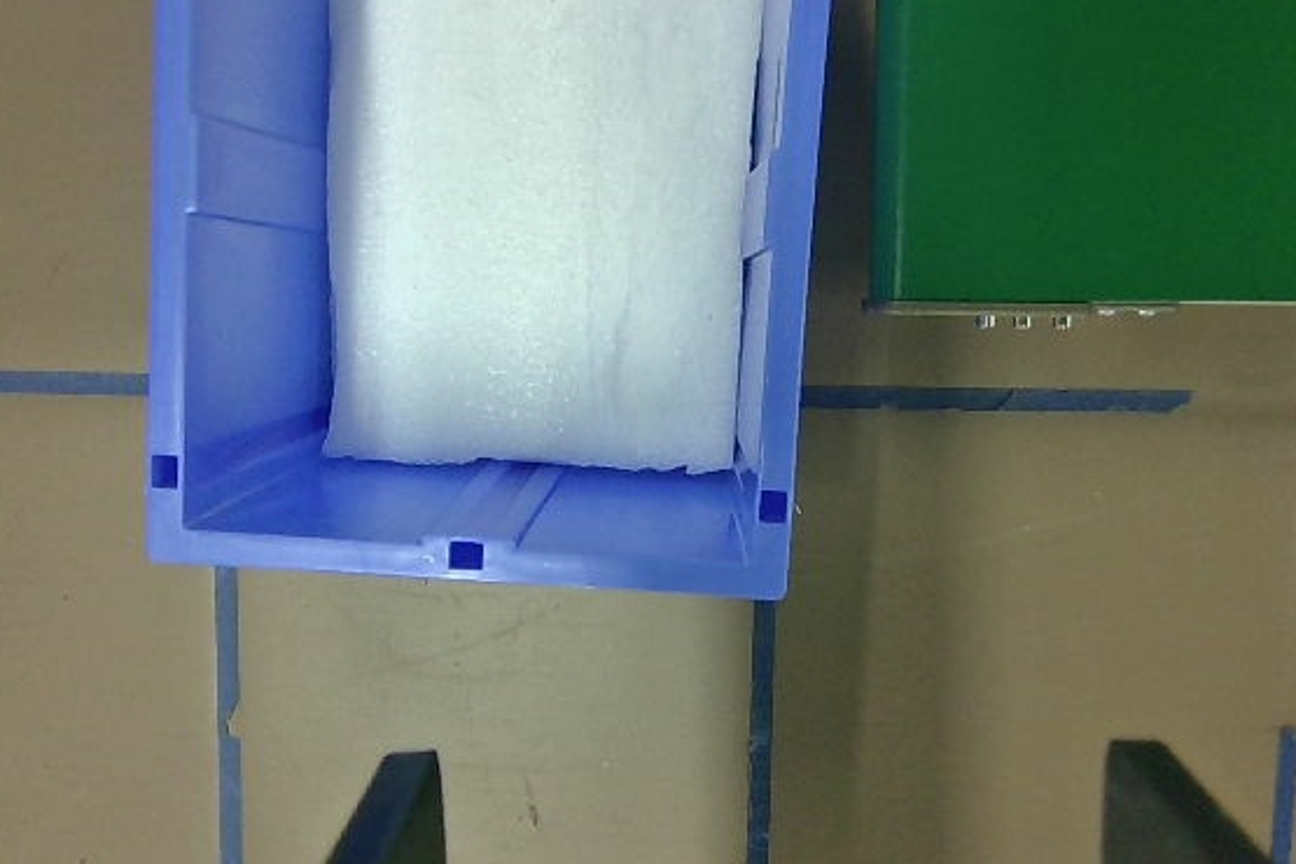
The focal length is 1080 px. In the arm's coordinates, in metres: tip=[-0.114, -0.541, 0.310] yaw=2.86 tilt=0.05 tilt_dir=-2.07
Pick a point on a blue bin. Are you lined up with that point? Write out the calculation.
Blue bin: at (246, 493)
Going straight down, the gripper lands at: (712, 498)
Gap right in the image ~ -0.162 m
Gap up in the image ~ 0.009 m
Image right, in the arm's axes = (cos(yaw), sin(yaw)) = (cos(2.86), sin(2.86)) = (-0.961, 0.278)
Image up, in the arm's axes = (-sin(yaw), cos(yaw)) = (-0.278, -0.961)
Move = gap right * image right + gap up * image up = -0.162 * (-0.961, 0.278) + 0.009 * (-0.278, -0.961) = (0.153, -0.054) m
Target = tip + move = (-0.114, -0.541) + (0.153, -0.054) = (0.039, -0.595) m
Length of the move = sqrt(0.153**2 + (-0.054)**2) = 0.162 m
Lined up (within 0.02 m)? 0.162 >= 0.02, so no
